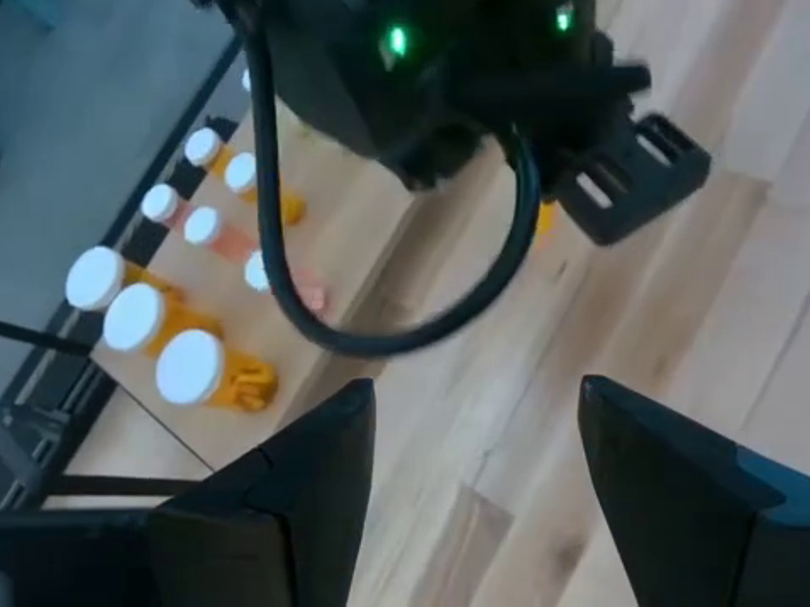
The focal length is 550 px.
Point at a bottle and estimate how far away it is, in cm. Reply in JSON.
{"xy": [207, 375], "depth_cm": 31.7}
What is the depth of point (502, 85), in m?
0.198
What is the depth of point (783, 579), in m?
0.054
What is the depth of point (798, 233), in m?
0.334
